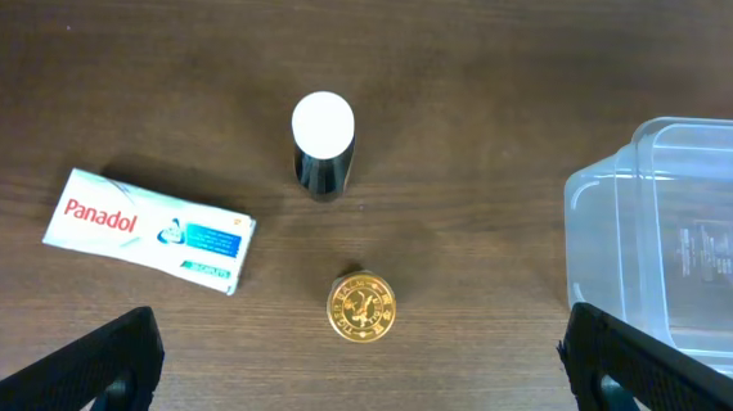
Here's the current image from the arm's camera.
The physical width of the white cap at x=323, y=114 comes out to 1 in.
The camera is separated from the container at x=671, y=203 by 13 in.
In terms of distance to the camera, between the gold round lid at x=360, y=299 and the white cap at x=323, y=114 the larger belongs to the gold round lid.
